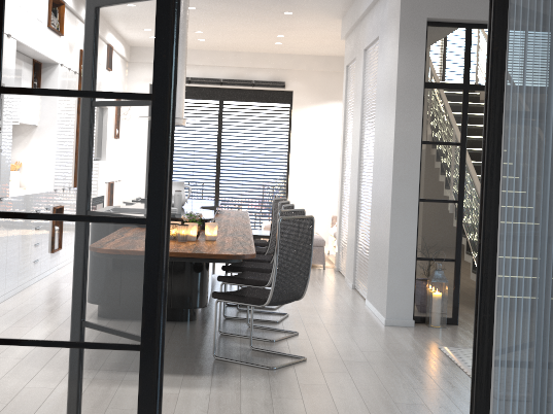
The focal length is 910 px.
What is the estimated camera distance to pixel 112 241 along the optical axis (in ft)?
12.4

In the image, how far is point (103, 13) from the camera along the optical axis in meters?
3.72

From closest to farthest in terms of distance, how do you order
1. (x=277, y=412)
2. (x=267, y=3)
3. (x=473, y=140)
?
(x=277, y=412) → (x=267, y=3) → (x=473, y=140)

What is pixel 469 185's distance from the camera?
9938 mm

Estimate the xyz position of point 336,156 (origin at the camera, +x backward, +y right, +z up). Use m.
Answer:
(-16.36, 1.07, 0.92)

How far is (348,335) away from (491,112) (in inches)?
157

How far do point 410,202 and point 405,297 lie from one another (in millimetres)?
829

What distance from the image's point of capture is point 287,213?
23.4ft

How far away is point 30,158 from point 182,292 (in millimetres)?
3933

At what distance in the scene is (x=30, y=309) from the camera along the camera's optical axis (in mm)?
3764

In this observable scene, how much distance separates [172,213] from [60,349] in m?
4.03

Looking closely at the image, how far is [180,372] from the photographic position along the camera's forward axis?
589 centimetres

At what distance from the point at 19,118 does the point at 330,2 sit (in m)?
7.72

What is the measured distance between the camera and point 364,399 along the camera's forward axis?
5.46 m

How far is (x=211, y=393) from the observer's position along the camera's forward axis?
5389 mm

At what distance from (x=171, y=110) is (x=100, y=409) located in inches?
49.9

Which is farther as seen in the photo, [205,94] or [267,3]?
[205,94]

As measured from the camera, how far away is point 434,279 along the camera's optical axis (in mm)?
8047

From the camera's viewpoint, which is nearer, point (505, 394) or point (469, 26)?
point (505, 394)

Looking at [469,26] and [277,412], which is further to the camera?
[469,26]

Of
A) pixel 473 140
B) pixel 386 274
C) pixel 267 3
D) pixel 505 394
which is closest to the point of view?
pixel 505 394

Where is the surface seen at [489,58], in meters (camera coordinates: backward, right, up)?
(-3.79, 0.88, 0.62)

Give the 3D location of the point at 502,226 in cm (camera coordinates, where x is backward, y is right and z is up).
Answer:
(-356, 87, -7)
